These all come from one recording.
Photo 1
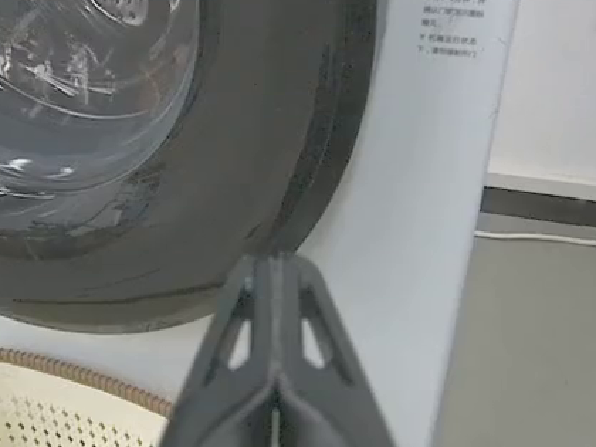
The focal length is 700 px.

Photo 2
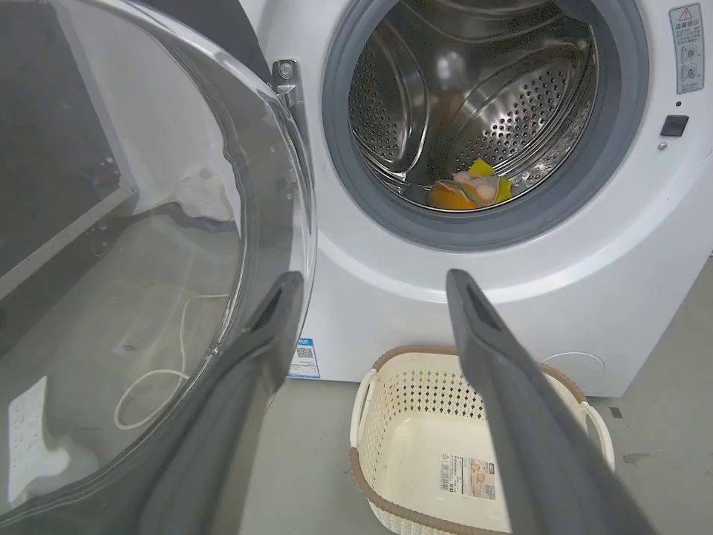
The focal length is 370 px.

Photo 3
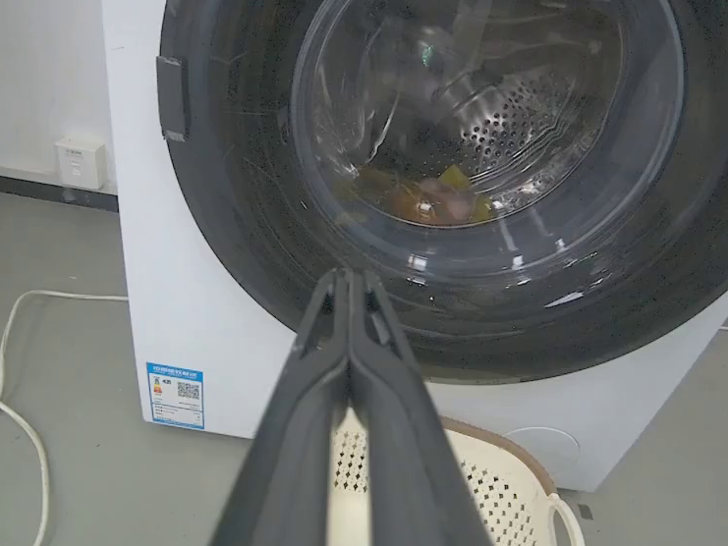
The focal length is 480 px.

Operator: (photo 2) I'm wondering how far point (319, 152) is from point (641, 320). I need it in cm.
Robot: 49.3
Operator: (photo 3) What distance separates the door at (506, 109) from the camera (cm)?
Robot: 41.5
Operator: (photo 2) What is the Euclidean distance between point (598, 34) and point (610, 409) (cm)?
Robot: 59.3
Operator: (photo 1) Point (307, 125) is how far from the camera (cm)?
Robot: 34.6
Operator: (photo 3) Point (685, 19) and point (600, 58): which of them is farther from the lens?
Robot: point (600, 58)
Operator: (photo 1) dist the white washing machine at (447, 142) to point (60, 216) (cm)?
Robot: 25.1
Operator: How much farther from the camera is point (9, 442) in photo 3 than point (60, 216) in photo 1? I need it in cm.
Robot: 15.2
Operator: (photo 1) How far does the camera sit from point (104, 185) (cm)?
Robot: 43.8
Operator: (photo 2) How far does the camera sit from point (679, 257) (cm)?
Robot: 41.5
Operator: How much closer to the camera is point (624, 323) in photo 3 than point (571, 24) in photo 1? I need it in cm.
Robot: 41.3
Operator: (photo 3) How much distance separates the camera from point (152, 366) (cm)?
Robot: 56.6
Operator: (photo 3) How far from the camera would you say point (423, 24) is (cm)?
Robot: 37.7
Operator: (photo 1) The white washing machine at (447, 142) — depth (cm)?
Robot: 38.2
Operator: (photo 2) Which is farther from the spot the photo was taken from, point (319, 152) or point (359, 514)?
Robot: point (359, 514)
